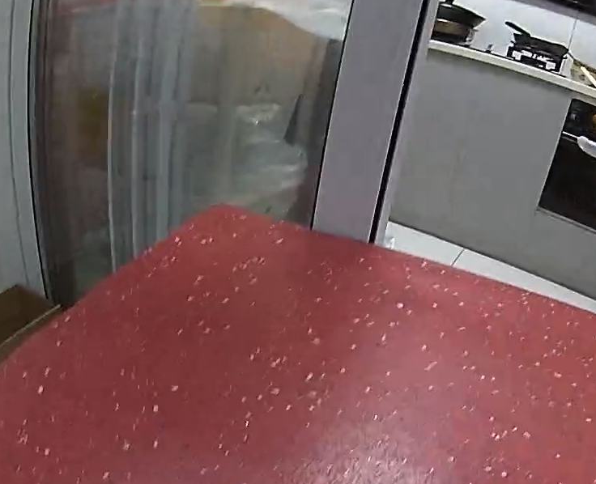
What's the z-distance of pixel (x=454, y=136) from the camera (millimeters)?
roughly 1874 mm
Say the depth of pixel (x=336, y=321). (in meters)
roughly 0.385 m
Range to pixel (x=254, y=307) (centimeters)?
roughly 39.2 cm
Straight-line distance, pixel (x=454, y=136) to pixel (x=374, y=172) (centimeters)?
roughly 149.8 cm
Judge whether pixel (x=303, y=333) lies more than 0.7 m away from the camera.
no
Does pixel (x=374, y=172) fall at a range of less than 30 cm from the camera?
no
